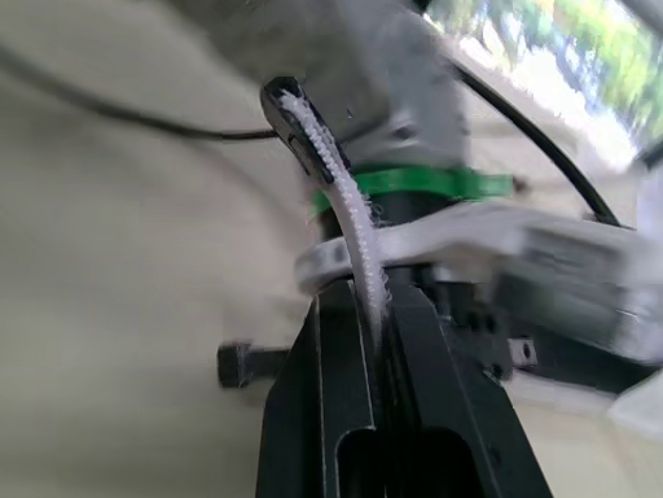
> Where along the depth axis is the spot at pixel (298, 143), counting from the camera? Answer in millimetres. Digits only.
79
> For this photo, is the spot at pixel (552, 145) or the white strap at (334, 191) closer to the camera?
white strap at (334, 191)
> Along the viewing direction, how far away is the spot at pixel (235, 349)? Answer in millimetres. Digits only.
129
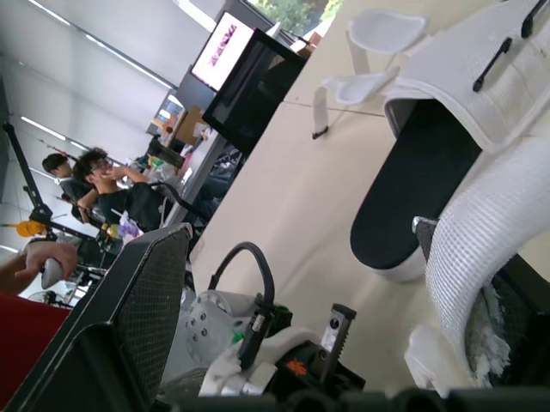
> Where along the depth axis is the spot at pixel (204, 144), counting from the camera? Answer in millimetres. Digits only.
1368
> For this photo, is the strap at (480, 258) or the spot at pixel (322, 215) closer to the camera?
strap at (480, 258)
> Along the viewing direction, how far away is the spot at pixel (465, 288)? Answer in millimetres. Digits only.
69
